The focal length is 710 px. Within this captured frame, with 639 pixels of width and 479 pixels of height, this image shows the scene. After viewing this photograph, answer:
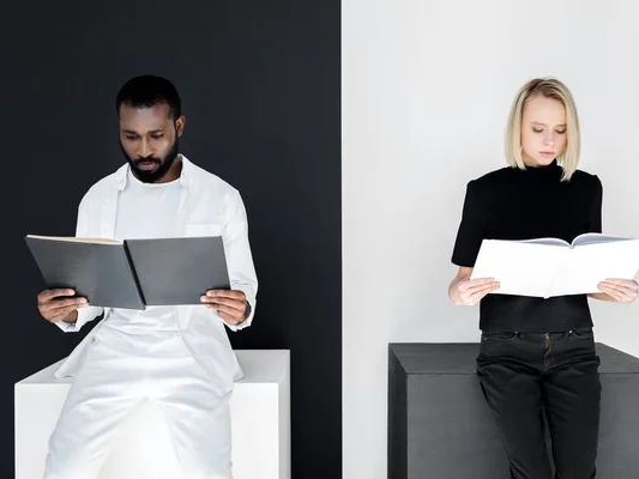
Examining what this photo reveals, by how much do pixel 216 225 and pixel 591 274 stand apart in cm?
115

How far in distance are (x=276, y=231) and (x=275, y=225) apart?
3 centimetres

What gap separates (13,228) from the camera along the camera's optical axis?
2.97m

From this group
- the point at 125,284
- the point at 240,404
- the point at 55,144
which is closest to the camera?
the point at 125,284

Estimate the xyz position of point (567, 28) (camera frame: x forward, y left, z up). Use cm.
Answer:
(300, -106, 90)

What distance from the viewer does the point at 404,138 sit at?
2.99 meters

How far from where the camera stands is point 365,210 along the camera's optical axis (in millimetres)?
2999

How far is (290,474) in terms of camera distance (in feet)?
9.78

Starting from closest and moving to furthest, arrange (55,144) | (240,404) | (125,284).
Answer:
(125,284) → (240,404) → (55,144)

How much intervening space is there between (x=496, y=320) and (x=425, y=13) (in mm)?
1425

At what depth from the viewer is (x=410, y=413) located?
236 cm

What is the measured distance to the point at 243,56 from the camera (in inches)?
116

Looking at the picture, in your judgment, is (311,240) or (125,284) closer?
(125,284)

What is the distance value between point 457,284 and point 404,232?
0.79m

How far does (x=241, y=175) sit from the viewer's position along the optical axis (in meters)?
2.95

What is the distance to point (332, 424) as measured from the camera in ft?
9.86

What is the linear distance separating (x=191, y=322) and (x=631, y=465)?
1503 millimetres

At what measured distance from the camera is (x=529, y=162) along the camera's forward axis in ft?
7.82

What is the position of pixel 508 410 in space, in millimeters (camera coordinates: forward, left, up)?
(2106, -566, -510)

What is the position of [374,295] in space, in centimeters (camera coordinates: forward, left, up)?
(301, -24, -24)

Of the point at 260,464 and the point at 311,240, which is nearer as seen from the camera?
the point at 260,464

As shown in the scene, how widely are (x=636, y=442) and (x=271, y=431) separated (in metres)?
1.19

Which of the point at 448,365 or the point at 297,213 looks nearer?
the point at 448,365
